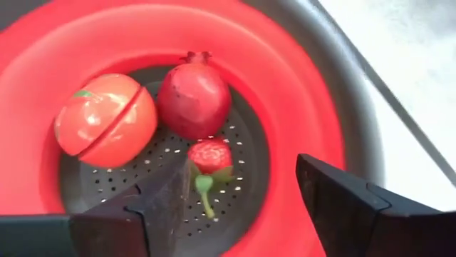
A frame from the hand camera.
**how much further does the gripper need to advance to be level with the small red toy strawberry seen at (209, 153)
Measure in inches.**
I'd say 1.3 inches.

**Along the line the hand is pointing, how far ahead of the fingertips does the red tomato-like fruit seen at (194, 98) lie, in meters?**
About 0.034 meters, forward only.

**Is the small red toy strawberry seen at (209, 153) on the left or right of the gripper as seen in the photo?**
I'd say left.

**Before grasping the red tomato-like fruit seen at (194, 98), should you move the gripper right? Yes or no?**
No

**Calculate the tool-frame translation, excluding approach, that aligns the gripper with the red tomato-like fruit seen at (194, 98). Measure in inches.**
You'd move 1.1 inches to the left and 1.0 inches up.

